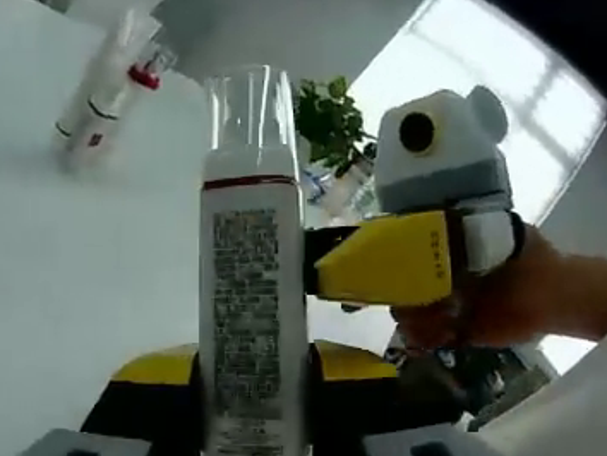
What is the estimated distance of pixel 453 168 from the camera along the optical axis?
0.176m

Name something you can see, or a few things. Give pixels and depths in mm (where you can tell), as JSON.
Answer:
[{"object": "table", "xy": [28, 244], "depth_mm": 223}, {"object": "clear cap", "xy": [246, 122]}, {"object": "white bottle", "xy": [249, 312], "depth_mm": 96}]

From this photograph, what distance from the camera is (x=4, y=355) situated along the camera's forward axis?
0.493ft

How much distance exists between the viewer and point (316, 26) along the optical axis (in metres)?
2.625

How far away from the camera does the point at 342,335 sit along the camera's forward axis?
0.526 m

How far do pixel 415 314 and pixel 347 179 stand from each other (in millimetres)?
933

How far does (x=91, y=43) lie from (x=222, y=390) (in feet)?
3.163

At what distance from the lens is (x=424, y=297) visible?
9.9 centimetres

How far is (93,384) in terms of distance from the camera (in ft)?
0.626

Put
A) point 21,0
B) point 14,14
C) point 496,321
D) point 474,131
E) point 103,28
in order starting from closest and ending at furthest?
point 474,131, point 496,321, point 14,14, point 21,0, point 103,28

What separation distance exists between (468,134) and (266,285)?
0.140 meters

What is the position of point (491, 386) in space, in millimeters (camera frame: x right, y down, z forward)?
(965, 815, 1530)

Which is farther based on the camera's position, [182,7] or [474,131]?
[182,7]

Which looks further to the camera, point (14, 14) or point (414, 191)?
point (14, 14)

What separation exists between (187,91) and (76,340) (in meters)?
1.060

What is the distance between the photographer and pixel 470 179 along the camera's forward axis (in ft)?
0.568

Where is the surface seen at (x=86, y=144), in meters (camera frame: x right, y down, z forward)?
(-0.220, -0.081, 0.314)

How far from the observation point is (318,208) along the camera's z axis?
111.5 cm
